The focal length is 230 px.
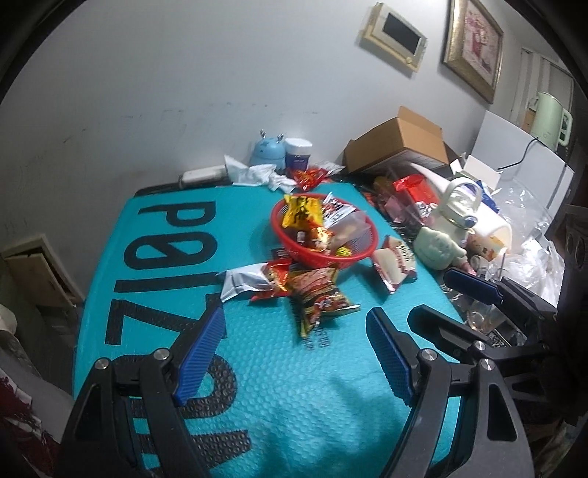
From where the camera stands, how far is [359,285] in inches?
13.78

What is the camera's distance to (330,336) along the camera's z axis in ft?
0.909

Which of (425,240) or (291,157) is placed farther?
(291,157)

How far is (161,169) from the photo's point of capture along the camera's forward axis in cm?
49.3

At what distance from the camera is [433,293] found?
345 millimetres

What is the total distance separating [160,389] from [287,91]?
2.022 feet

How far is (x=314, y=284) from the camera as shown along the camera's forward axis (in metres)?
0.280

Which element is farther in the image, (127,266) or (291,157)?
(291,157)

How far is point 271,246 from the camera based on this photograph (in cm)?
38.6

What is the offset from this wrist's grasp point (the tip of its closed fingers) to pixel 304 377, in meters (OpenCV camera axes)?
(0.013, 0.115, 0.101)

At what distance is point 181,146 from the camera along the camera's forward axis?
1.572 feet

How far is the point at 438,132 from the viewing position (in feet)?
1.704

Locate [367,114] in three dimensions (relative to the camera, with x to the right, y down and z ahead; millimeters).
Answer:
(233, -418, 586)

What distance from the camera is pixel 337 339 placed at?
274 mm

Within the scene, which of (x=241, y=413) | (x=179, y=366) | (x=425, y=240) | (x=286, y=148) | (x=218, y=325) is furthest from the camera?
(x=286, y=148)

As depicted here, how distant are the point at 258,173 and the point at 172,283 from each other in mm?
325

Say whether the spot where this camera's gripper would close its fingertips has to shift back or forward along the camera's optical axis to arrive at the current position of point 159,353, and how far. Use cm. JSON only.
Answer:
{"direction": "back", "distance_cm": 6.1}

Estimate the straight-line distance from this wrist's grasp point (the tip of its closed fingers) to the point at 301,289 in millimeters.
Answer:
158

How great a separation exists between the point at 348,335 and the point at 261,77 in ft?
1.877

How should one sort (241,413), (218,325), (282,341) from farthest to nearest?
(282,341) > (241,413) > (218,325)

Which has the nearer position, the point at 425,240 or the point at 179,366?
the point at 179,366

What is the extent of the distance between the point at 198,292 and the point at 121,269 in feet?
0.485

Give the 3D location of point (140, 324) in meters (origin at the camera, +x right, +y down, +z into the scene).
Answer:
(-0.201, 0.100, 0.237)

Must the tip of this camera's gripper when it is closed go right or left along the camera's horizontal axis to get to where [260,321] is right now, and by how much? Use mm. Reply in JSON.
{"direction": "left", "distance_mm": 41}

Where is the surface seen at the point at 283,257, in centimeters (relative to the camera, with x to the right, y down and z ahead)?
(-1.6, 1.5, 37.0)

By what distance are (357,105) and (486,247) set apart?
533 mm
